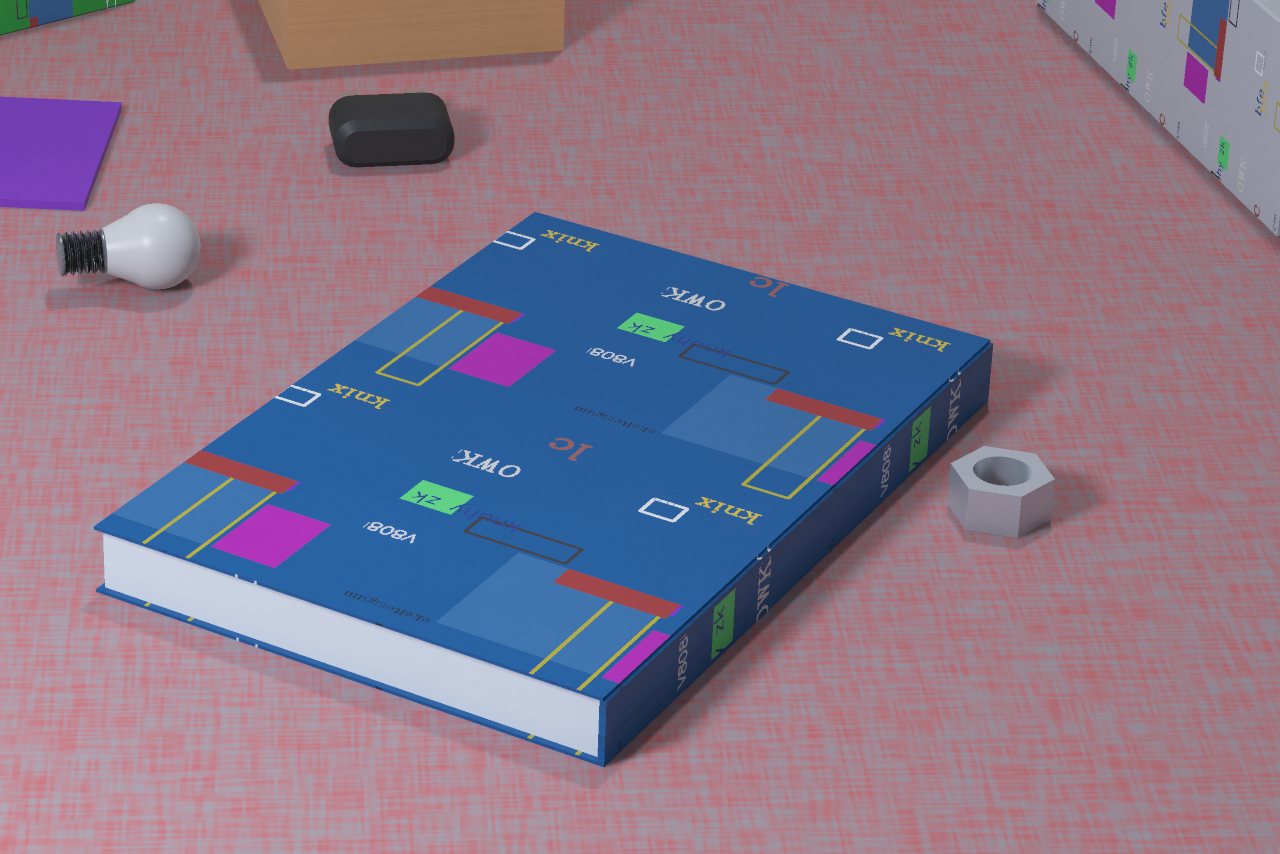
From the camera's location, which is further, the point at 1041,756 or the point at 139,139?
the point at 139,139

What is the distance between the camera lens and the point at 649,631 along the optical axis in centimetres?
100.4

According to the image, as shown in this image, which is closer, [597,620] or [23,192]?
[597,620]

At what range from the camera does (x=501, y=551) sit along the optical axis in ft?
3.40

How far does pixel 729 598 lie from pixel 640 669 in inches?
1.87

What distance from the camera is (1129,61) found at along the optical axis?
135.8 cm

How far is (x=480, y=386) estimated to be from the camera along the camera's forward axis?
1116 mm

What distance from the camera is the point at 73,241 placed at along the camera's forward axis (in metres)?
1.19

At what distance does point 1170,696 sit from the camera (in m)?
1.02

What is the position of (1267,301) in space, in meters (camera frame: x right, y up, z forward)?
(0.197, 0.039, 1.227)

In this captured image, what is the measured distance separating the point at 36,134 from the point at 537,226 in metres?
0.19

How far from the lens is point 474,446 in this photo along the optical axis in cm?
108.6

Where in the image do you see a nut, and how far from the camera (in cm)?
(1000, 491), 108.8 cm

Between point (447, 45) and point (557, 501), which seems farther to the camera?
point (447, 45)

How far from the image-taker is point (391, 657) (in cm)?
100.9

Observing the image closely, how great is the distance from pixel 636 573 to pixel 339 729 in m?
0.09

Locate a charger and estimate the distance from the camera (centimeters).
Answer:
(391, 129), 128.1 centimeters

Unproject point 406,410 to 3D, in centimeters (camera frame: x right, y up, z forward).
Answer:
(-6.6, 0.5, 110.2)

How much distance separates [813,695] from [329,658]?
12.7cm
